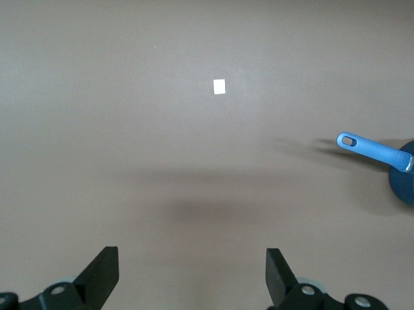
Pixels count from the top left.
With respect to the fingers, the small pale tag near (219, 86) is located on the right.
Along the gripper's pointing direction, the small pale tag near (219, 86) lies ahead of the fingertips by 39.7 centimeters.
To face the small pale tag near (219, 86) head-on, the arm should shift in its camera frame up.
